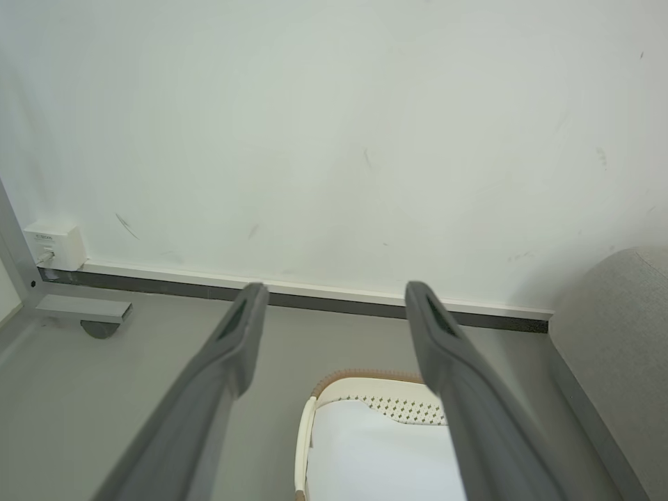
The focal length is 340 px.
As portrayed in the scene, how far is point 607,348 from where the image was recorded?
54.0 centimetres

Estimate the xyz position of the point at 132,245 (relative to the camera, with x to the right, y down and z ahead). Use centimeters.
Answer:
(-43.9, -1.2, 72.5)

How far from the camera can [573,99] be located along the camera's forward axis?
1.882 ft

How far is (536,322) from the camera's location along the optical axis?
83.0 centimetres

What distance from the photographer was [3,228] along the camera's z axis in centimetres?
52.3

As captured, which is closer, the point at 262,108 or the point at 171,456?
the point at 171,456

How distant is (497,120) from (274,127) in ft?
1.268

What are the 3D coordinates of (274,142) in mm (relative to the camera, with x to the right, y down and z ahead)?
(-107, -194, 613)

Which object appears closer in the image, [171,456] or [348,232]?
[171,456]

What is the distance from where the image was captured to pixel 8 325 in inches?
22.77

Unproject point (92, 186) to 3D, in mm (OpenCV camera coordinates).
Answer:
(-476, -128, 655)

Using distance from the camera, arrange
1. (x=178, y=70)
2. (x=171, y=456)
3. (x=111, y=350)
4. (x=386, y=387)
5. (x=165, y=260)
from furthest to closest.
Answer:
1. (x=165, y=260)
2. (x=111, y=350)
3. (x=178, y=70)
4. (x=386, y=387)
5. (x=171, y=456)

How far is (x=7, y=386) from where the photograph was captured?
21.39 inches

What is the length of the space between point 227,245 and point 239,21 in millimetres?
405

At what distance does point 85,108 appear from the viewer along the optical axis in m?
0.580

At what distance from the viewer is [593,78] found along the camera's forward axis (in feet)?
1.825

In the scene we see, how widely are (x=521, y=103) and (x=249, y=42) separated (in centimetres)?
45.6

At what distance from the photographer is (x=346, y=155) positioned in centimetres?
62.5

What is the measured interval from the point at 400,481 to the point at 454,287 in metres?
0.457

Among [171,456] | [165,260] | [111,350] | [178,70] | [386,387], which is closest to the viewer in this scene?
[171,456]

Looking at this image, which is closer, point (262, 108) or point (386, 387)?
point (386, 387)

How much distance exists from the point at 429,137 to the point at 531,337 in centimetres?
56.8

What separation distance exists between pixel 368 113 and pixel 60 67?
51.9 centimetres
